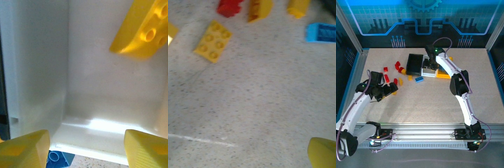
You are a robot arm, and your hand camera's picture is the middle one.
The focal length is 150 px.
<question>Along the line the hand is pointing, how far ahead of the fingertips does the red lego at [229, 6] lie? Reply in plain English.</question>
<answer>Measured along the approach axis, the fingertips are short of the red lego at [229, 6] by 0.141 m.</answer>
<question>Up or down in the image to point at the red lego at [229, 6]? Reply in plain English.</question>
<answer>In the camera picture, the jaws need to travel toward the red lego at [229, 6] by going up.</answer>
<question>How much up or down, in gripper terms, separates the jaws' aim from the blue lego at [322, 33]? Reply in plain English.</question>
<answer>In the wrist camera image, the vertical offset of the blue lego at [322, 33] from the gripper's pointing line is 0.046 m up.</answer>
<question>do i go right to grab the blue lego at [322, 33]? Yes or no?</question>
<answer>yes</answer>
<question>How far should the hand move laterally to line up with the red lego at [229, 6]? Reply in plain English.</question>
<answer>The side-to-side move that centers the gripper on the red lego at [229, 6] is 0.008 m to the left.</answer>
